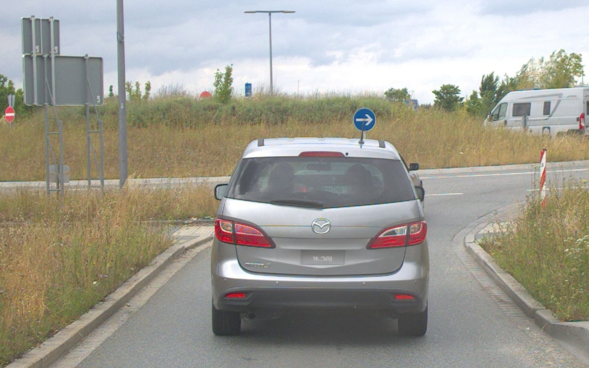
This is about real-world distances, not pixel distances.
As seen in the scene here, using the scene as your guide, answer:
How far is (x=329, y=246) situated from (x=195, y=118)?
3272 cm

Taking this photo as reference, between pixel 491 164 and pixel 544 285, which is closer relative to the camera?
pixel 544 285

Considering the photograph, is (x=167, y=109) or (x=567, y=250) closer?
(x=567, y=250)

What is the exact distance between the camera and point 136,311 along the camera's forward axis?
45.9ft

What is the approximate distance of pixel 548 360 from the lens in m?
11.0

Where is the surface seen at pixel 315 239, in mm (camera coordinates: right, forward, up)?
(158, 11399, -413)

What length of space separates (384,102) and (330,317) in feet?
115

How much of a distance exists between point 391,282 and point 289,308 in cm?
80

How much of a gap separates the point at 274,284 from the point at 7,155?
31.6 meters

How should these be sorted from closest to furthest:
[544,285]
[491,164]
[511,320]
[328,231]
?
[328,231] → [511,320] → [544,285] → [491,164]

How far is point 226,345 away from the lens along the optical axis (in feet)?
38.5

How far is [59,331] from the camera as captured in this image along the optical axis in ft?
38.1

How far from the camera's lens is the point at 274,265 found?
11.5 m

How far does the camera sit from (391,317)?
11.8m

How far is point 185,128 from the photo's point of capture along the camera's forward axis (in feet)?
139

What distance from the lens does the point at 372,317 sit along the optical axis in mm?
12061

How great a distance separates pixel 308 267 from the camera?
450 inches

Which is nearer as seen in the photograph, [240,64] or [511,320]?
[511,320]

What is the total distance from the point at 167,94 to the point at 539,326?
35.0 meters

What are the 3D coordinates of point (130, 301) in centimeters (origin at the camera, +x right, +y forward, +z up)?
(-152, 1415, -109)

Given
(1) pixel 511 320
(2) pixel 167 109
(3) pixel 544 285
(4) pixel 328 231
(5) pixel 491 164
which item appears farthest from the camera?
(2) pixel 167 109

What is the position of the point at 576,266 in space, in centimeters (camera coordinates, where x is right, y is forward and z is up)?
(274, 1467, -79)

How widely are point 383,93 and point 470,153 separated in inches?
326
